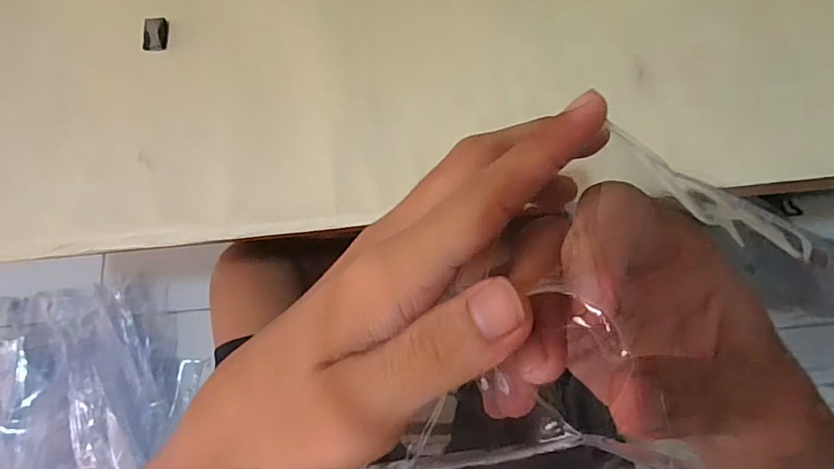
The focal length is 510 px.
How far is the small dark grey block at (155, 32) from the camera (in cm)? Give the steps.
Edges: (155, 17), (155, 52)
Real size ≈ 2.3 cm
Apparent size = 52 − 17 = 35 px
Depth = focal length × real size ÷ apparent size = 510 × 2.3 ÷ 35 = 33.5 cm
